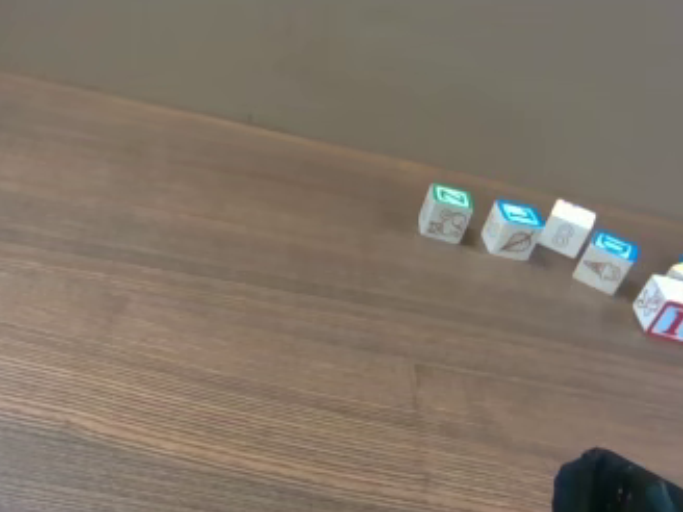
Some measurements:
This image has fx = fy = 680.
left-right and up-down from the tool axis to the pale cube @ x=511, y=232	189 millimeters right, 133 millimeters down
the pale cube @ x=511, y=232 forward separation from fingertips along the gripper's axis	374 millimeters
